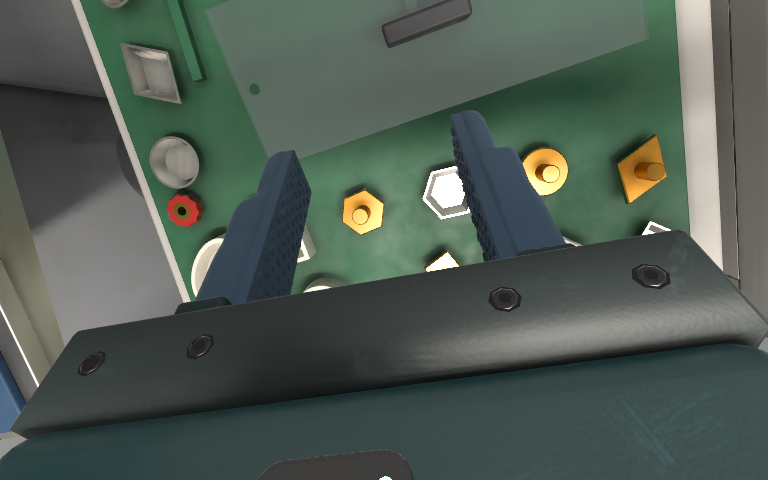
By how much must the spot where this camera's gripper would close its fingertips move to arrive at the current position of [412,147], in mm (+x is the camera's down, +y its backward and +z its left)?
(-54, -218, -29)

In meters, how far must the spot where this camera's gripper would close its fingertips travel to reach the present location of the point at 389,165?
0.227

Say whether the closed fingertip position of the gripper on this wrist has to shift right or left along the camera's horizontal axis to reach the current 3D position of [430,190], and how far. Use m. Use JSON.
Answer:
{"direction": "right", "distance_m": 0.046}

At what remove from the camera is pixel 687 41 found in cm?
33.7

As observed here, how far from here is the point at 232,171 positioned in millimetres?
387

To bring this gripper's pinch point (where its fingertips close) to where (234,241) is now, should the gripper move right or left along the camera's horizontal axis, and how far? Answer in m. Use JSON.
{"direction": "left", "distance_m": 0.039}

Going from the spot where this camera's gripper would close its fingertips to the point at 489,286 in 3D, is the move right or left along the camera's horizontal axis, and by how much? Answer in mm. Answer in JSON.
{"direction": "right", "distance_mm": 19}

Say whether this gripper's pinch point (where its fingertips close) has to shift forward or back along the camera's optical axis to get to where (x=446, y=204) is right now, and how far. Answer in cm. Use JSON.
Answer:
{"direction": "forward", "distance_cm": 22.7}

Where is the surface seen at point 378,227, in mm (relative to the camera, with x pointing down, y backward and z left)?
(-12, -369, 5)

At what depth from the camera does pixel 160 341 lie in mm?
70

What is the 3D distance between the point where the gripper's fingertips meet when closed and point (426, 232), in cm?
24.2

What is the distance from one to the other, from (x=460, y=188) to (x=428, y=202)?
0.035m

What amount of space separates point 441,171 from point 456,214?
42 mm

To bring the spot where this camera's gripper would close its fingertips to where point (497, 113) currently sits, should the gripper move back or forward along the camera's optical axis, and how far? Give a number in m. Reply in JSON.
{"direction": "forward", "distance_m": 0.205}

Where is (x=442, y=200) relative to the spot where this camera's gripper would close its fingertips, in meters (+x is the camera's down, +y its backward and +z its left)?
(-0.006, -0.226, -0.058)

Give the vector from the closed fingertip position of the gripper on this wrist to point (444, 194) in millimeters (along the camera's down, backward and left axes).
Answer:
(-11, -225, -60)

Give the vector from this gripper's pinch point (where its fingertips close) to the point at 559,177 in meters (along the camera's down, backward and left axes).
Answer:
(-0.023, -0.196, -0.156)

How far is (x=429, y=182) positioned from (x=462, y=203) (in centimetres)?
4.0

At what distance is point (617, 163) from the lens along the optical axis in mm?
342

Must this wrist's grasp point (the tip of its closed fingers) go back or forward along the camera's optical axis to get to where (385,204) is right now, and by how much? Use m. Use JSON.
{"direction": "forward", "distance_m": 0.233}
